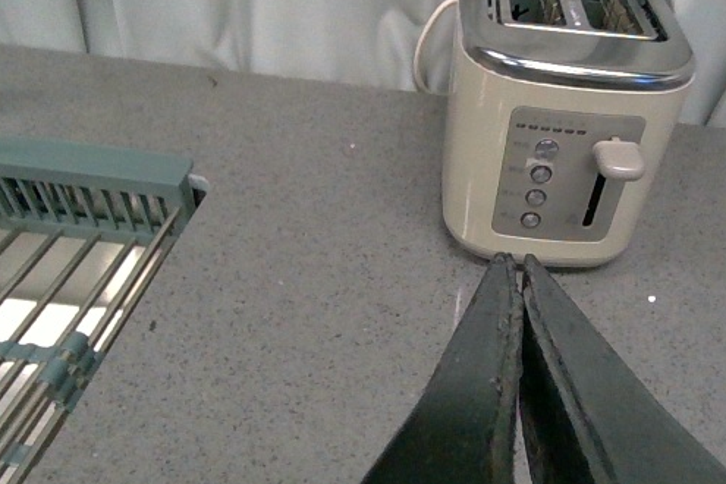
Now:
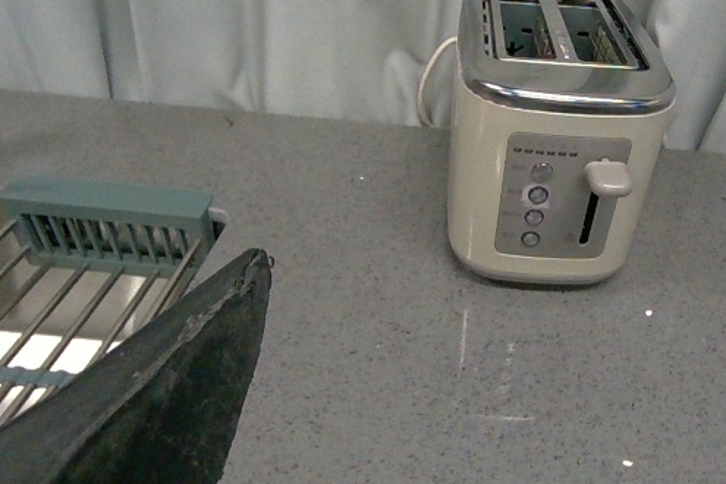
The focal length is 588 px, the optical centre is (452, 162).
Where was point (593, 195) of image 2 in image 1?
[600, 177]
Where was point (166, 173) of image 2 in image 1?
[144, 136]
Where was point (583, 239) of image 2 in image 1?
[586, 222]
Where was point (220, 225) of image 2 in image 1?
[201, 193]
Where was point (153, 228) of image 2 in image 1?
[129, 194]
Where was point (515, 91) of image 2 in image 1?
[520, 61]
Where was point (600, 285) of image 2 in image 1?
[601, 268]
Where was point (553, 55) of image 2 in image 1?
[562, 20]
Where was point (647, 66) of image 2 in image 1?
[665, 37]
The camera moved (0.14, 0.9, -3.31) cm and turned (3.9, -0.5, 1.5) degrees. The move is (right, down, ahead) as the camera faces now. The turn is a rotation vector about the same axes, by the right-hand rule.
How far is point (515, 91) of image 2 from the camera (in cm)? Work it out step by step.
Same point in image 1: (520, 61)
Lens distortion: small
With the camera's turn undone = (520, 61) rotated by (-3.9, 0.5, -1.5) degrees = (522, 100)
Shift in y = 100 - 91 = 9 px, too small to triangulate
Depth by eye ~ 38.2 cm
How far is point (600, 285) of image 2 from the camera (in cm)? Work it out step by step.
Same point in image 1: (601, 268)
Lens distortion: small
With the camera's turn undone = (601, 268) rotated by (-3.9, 0.5, -1.5) degrees = (612, 306)
Shift in y = 306 - 285 = 21 px
Pixels from centre = 306 - 162 = 144 px
Depth = (focal length * move down - pixels from centre * move ahead) / shift = (588 * 0.9 - 144 * (-3.31)) / 21 = (529.2 - (-476.64)) / 21 = 1005.84 / 21 = 47.9 cm
